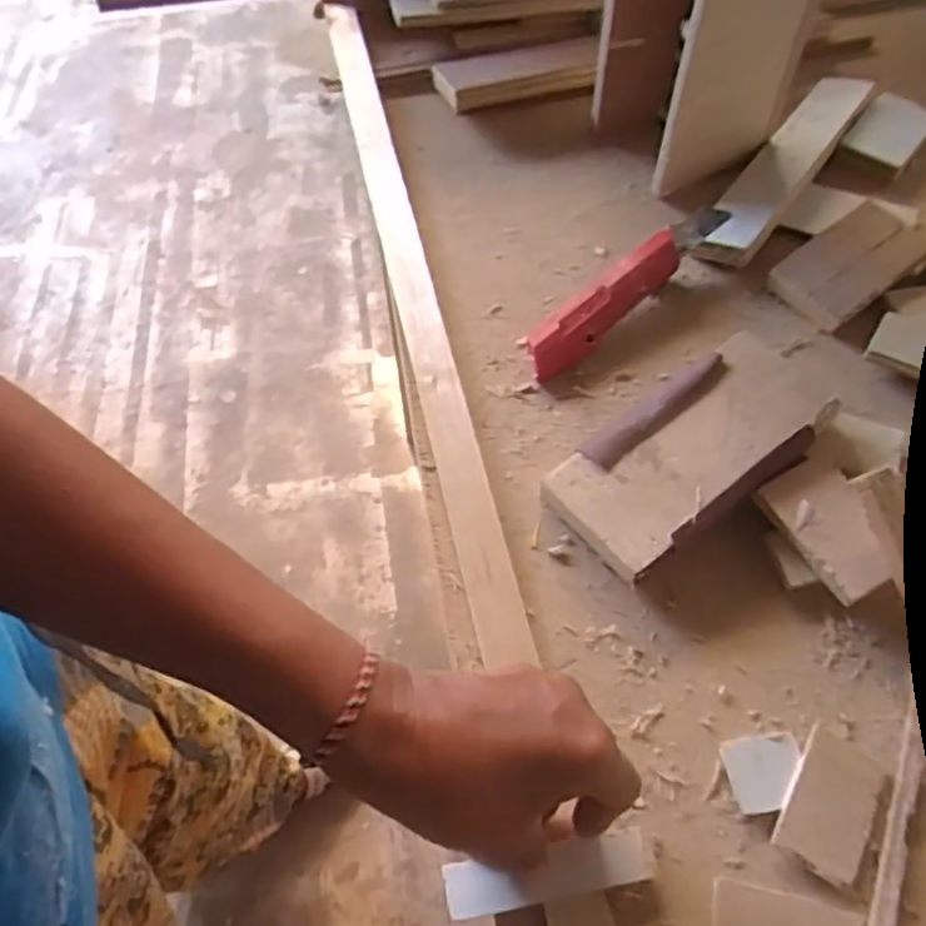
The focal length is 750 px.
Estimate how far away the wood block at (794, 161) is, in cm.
51.9
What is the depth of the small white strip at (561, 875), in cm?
30.3
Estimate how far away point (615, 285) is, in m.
0.455
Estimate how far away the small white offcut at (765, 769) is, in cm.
32.4
